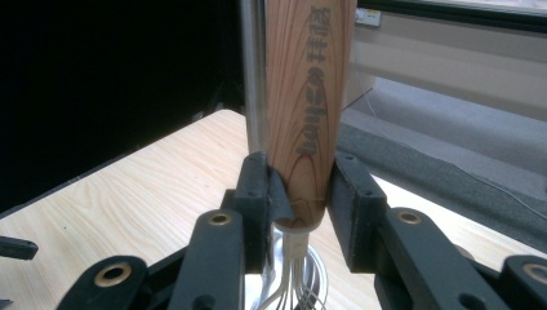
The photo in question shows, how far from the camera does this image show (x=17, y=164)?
0.885 meters

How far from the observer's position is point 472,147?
1446 mm

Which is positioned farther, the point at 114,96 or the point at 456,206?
the point at 456,206

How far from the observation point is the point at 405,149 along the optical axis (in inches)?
57.13

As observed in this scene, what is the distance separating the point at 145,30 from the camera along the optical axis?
0.984 meters

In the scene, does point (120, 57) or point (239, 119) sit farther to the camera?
point (120, 57)

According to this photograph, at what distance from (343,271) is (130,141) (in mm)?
1054

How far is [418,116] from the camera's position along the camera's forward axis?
5.514ft

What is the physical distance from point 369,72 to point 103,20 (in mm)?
1208

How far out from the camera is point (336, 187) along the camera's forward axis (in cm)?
9.2

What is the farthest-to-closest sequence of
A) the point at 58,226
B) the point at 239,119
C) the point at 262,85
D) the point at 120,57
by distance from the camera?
the point at 120,57
the point at 239,119
the point at 58,226
the point at 262,85

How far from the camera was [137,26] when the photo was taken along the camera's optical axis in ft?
3.141

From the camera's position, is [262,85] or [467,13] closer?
[262,85]

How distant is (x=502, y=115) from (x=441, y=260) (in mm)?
2124

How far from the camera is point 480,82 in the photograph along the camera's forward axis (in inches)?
45.93

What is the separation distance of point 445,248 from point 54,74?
1.077m

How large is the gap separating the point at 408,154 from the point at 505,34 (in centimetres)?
61.4

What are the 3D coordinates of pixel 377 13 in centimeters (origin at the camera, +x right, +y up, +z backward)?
(48.7, 65.8, -130.0)

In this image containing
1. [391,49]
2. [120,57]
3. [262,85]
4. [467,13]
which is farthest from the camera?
[391,49]

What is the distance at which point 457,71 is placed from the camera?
47.37 inches

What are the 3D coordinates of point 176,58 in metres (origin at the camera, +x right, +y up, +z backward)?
(-0.393, 0.389, -1.136)

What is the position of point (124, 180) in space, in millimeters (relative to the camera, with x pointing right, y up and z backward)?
(-258, -44, -486)

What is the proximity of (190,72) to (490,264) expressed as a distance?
1185 mm
